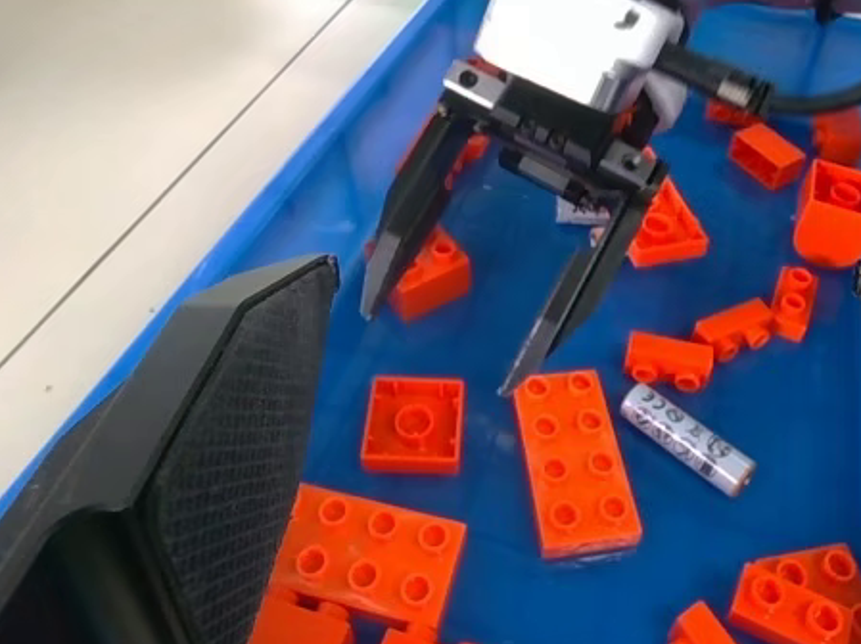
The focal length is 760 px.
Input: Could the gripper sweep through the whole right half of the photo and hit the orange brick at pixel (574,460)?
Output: Yes.
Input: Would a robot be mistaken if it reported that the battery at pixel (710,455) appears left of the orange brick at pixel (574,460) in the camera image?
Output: Yes.
